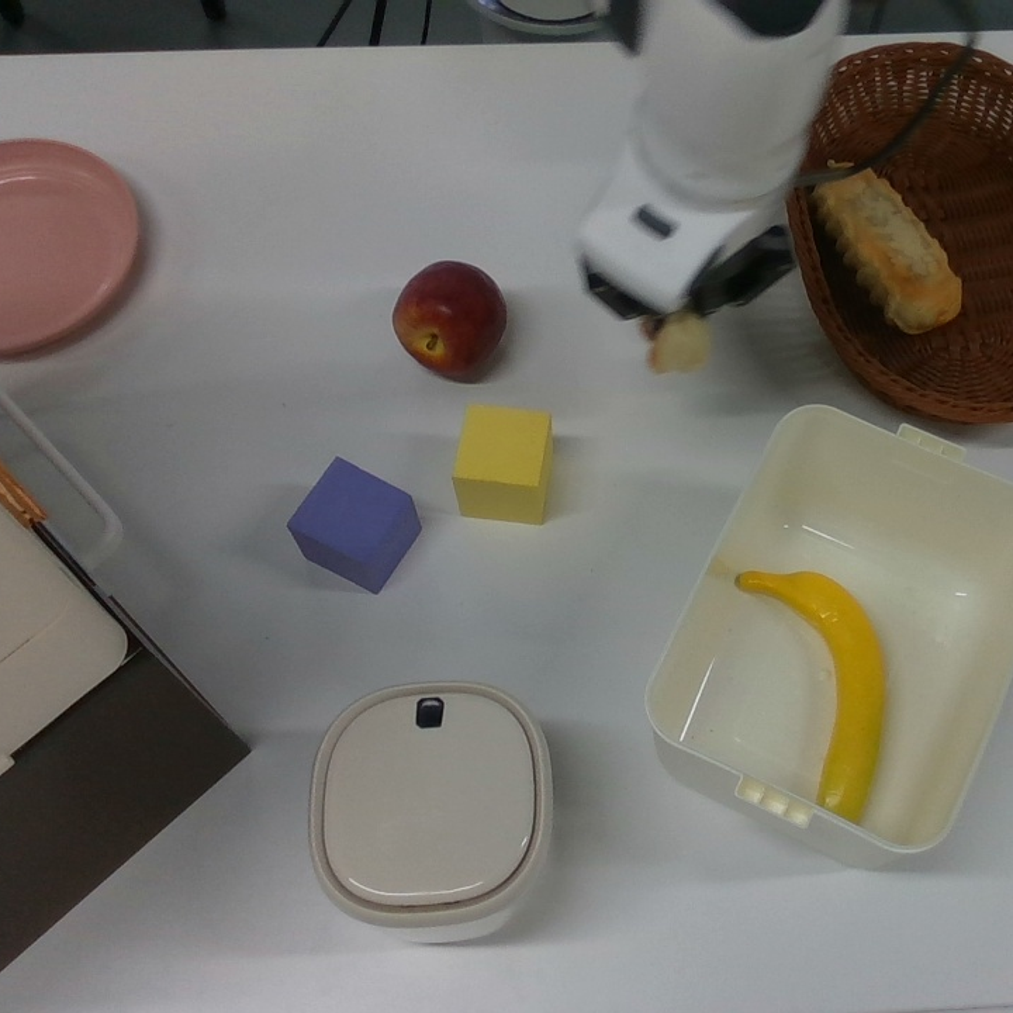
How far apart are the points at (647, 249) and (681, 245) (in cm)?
1.7
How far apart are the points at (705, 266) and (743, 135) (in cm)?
8.8
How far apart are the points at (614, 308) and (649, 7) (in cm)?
24.5
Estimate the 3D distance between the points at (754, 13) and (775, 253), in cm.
26.6
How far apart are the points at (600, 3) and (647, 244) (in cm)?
11.6
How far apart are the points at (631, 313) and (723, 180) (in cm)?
19.8
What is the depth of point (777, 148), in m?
0.58
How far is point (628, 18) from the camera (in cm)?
58.5
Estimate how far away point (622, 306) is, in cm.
78.5
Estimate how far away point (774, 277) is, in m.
0.78
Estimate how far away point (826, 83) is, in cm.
55.9
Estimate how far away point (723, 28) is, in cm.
51.4
